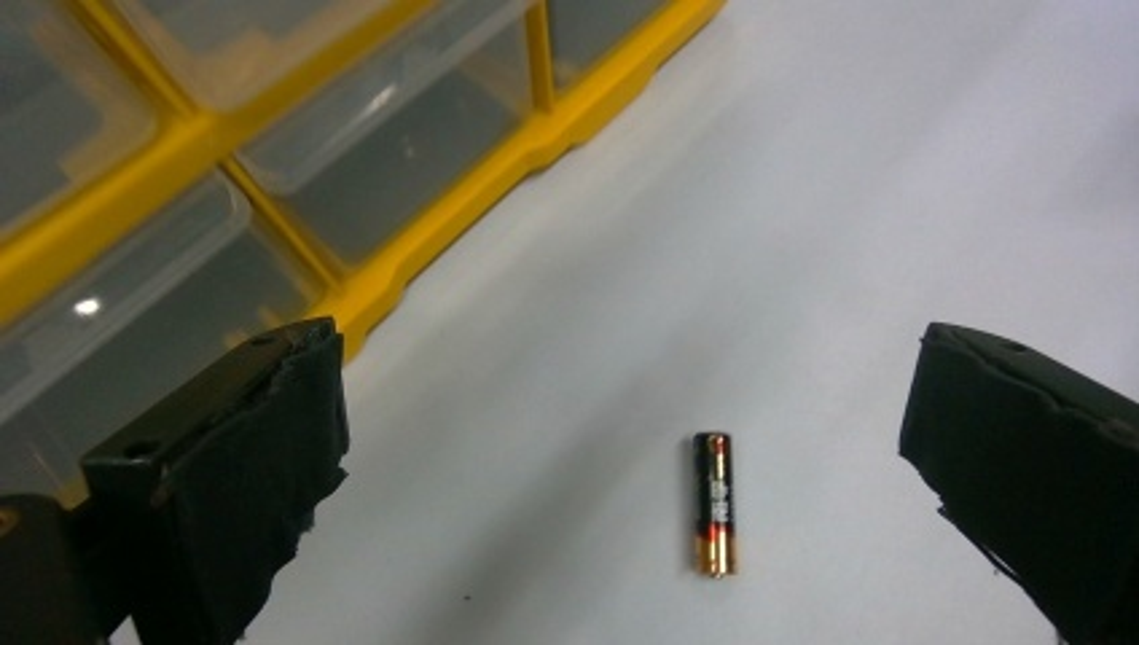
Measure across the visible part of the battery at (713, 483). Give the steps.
Real size: about 4.8 cm
Endpoints: (712, 433), (716, 575)
Apparent size = sqrt((716 - 712)^2 + (575 - 433)^2) = 142 px
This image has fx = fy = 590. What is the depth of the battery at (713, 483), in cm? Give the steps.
Depth = focal length * real size / apparent size = 590 * 4.8 / 142 = 19.9 cm
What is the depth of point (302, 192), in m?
0.183
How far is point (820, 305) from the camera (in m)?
0.248
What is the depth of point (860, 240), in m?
0.260
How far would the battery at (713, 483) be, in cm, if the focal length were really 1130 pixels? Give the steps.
Depth = focal length * real size / apparent size = 1130 * 4.8 / 142 = 38.2 cm
